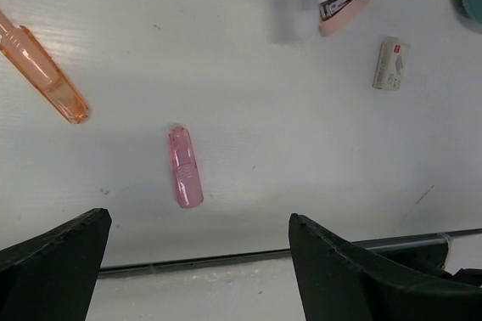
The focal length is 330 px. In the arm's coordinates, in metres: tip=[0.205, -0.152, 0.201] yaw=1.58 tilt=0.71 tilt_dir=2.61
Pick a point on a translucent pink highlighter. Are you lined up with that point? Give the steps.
Translucent pink highlighter: pixel (188, 188)
Where the gripper would land, going straight down: (123, 146)
Error right in the picture ≈ 0.062 m
Error up in the picture ≈ -0.047 m
Picture right, in the arm's axes = (cos(yaw), sin(yaw)) = (cos(1.58), sin(1.58)) = (-0.009, 1.000)
Picture up, in the arm's axes = (-sin(yaw), cos(yaw)) = (-1.000, -0.009)
Move = error right × picture right + error up × picture up = 0.062 × (-0.009, 1.000) + (-0.047) × (-1.000, -0.009) = (0.046, 0.062) m
Target = tip + move = (0.205, -0.152) + (0.046, 0.062) = (0.251, -0.090) m
Length of the move = √(0.046² + 0.062²) = 0.077 m
Lined up (within 0.02 m)? 0.077 ≥ 0.02, so no
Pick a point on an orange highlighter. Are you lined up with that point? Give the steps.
Orange highlighter: pixel (19, 44)
Where the gripper would land, going straight down: (123, 146)
Error right in the picture ≈ -0.075 m
Error up in the picture ≈ 0.088 m
Picture right, in the arm's axes = (cos(yaw), sin(yaw)) = (cos(1.58), sin(1.58)) = (-0.009, 1.000)
Picture up, in the arm's axes = (-sin(yaw), cos(yaw)) = (-1.000, -0.009)
Move = error right × picture right + error up × picture up = -0.075 × (-0.009, 1.000) + 0.088 × (-1.000, -0.009) = (-0.087, -0.076) m
Target = tip + move = (0.205, -0.152) + (-0.087, -0.076) = (0.118, -0.228) m
Length of the move = √((-0.087)² + (-0.076)²) = 0.116 m
Lined up (within 0.02 m)? 0.116 ≥ 0.02, so no
